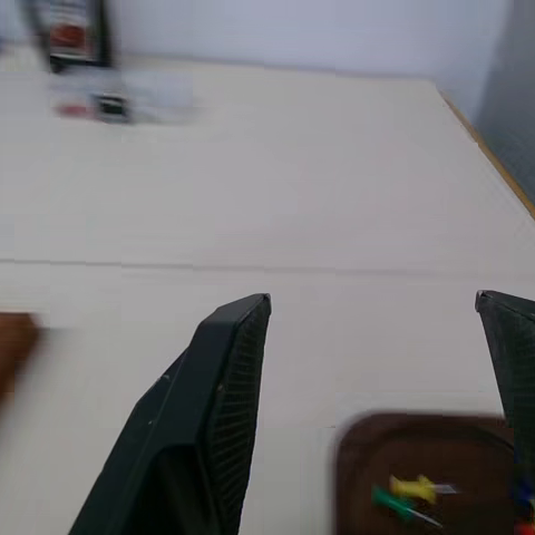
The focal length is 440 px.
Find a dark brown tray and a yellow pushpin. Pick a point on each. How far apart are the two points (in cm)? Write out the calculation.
Dark brown tray: pixel (369, 463), depth: about 17.8 cm
Yellow pushpin: pixel (422, 489), depth: about 16.9 cm
Offset across the image: about 2.1 cm
Depth offset = 17.8 - 16.9 = 0.9 cm
Straight-line distance = sqrt(offset across the image^2 + depth offset^2) = sqrt(2.1^2 + 0.9^2) = 2.3 cm
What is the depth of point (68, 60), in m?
0.467
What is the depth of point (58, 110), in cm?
42.8
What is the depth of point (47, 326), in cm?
21.6
